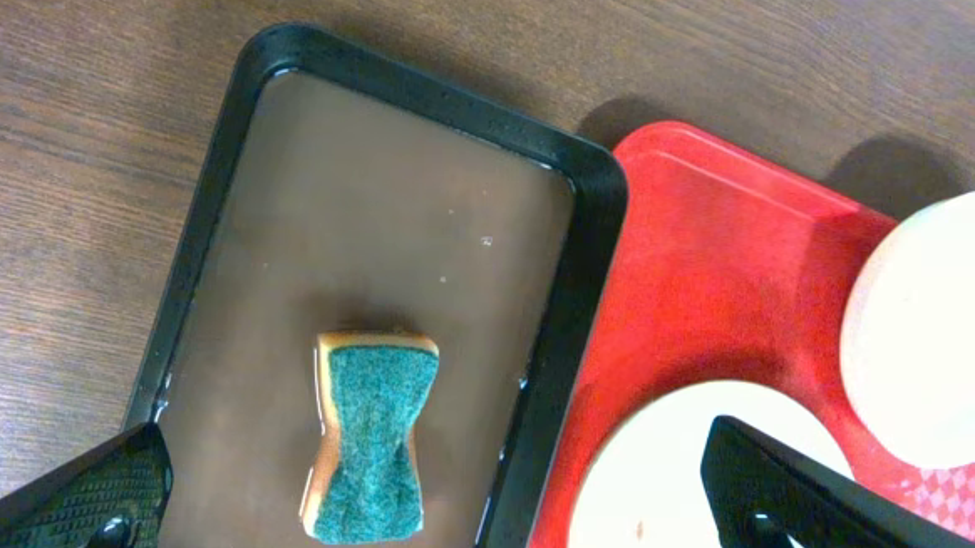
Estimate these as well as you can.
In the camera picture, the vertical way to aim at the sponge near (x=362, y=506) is down.
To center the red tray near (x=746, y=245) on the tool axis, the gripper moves 0.190 meters to the right and 0.069 meters down.
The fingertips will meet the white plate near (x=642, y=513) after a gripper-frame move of 0.119 meters to the right, 0.203 meters down and 0.149 meters forward.
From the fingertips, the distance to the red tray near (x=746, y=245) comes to 0.310 meters.
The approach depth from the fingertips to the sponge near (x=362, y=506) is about 0.098 meters.
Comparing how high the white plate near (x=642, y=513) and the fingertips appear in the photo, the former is lower.
